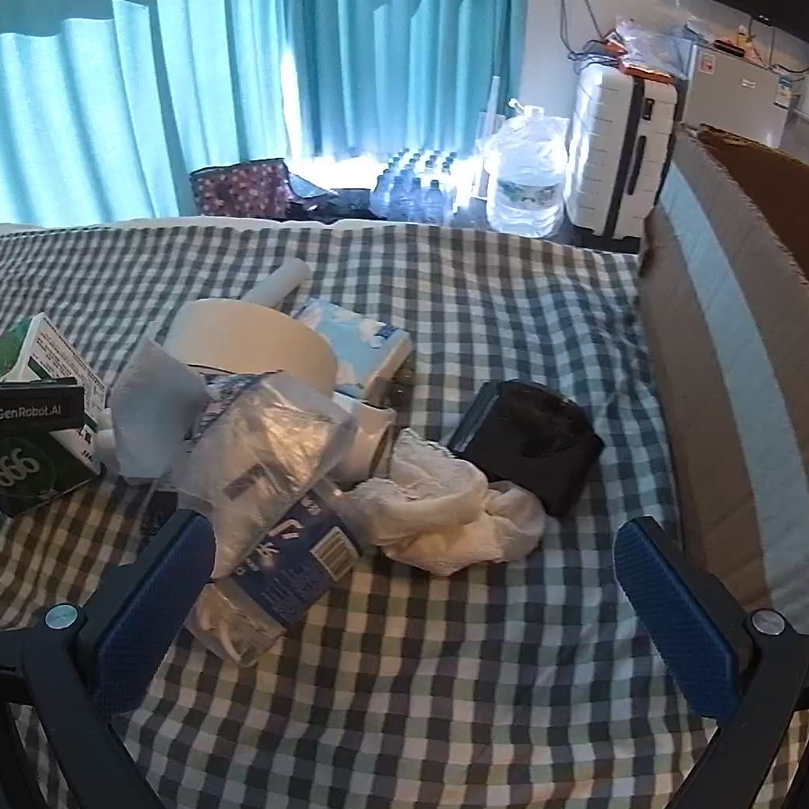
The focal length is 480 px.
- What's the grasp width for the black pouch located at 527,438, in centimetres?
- 5.0 centimetres
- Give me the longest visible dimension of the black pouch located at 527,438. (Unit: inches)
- 2.8 inches
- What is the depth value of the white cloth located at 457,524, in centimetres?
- 19.8 centimetres
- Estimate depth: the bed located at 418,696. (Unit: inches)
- 6.8 inches
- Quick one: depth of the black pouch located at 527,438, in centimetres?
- 23.2 centimetres
